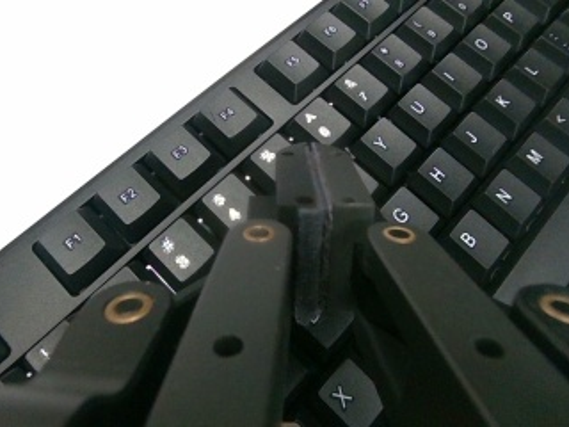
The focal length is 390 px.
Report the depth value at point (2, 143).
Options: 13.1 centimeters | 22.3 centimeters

13.1 centimeters

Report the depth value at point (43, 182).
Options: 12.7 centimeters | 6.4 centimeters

12.7 centimeters

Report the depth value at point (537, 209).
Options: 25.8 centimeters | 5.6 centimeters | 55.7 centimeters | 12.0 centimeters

12.0 centimeters

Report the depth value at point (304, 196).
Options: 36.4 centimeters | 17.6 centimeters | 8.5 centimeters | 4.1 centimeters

8.5 centimeters

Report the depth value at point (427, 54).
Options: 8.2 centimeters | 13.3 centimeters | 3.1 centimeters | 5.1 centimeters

13.3 centimeters

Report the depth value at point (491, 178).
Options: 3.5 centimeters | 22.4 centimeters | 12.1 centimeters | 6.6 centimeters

12.1 centimeters

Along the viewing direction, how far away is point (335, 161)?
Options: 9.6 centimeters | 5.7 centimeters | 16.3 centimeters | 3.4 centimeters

9.6 centimeters

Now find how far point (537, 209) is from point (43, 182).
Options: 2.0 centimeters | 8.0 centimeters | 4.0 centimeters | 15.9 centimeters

15.9 centimeters

